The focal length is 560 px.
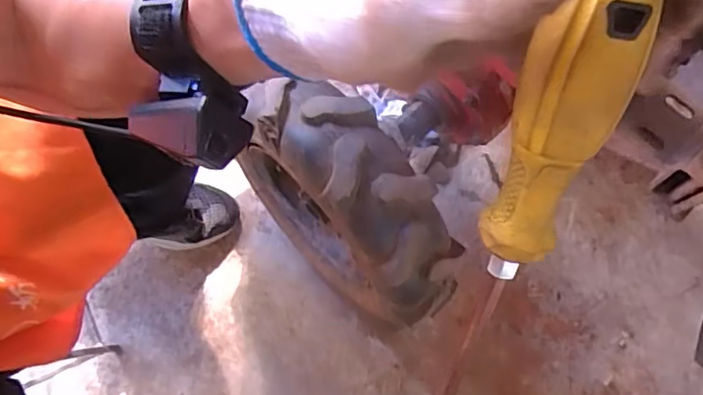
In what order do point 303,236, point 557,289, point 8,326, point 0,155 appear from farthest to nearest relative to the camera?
point 557,289 → point 303,236 → point 8,326 → point 0,155

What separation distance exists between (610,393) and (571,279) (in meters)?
0.19

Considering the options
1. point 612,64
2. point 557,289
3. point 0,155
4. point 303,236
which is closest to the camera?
point 612,64

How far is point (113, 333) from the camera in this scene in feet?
2.81

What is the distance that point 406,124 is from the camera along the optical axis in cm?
75.3

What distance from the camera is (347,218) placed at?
566mm

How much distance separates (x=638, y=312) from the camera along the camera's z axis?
3.012ft

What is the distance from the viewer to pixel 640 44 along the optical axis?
0.17 meters

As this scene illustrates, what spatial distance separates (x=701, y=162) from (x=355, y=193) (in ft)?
1.08

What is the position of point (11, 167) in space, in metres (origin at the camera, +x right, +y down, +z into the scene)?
(-0.258, -0.022, 0.424)

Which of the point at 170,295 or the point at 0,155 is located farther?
the point at 170,295

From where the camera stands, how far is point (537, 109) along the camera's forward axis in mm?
187

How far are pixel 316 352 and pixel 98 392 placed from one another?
1.091ft

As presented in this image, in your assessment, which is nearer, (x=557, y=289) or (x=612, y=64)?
(x=612, y=64)

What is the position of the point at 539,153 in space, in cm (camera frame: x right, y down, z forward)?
(6.4, -1.5, 19.1)

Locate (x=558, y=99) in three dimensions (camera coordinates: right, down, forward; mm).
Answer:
(66, -31, 178)

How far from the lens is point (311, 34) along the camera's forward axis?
205 millimetres

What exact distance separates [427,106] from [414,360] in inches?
15.81

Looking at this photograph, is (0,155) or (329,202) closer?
(0,155)

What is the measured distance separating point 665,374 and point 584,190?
322 millimetres

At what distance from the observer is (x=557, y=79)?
17.8 cm

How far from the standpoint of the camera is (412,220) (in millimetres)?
571

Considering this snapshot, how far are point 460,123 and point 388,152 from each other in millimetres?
213
